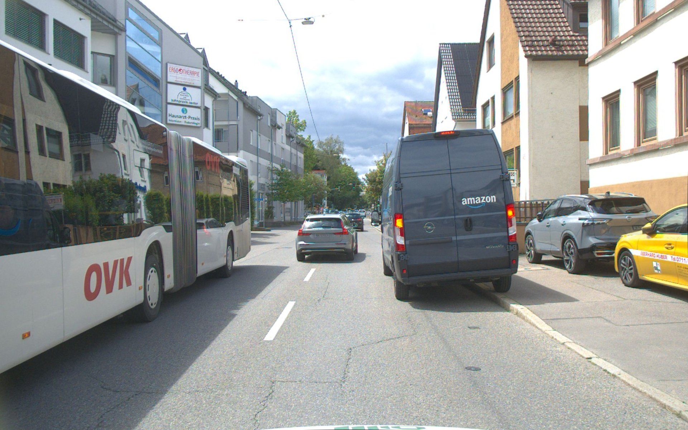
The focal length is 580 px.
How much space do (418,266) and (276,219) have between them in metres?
59.5

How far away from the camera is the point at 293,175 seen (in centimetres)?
7003

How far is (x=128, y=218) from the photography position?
843 cm

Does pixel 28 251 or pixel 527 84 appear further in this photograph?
pixel 527 84

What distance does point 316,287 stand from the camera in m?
11.7

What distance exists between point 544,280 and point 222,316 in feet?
20.6

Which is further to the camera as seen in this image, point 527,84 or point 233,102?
point 233,102

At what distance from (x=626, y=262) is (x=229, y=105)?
48.6 metres

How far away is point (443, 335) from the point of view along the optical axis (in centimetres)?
712

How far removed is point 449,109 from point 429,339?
3595 cm

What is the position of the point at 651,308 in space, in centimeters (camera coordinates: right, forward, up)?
(422, 808, -130)

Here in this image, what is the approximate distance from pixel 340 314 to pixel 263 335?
177 centimetres

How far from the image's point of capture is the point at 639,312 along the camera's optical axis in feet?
26.1

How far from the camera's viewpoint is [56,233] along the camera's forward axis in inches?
203

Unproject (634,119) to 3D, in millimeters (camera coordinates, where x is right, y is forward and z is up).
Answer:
(7246, 14708, 2237)

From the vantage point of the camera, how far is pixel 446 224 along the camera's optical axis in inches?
371

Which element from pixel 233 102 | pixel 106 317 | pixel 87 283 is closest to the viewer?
pixel 87 283

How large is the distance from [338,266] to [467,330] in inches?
362

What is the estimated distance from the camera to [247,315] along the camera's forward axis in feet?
28.2

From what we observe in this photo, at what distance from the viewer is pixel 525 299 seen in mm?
9282

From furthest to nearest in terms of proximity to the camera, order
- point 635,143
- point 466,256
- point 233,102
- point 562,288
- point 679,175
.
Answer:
point 233,102
point 635,143
point 679,175
point 562,288
point 466,256

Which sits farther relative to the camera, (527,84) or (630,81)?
(527,84)

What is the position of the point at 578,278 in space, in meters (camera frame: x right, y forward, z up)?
(4.35, 10.99, -1.22)
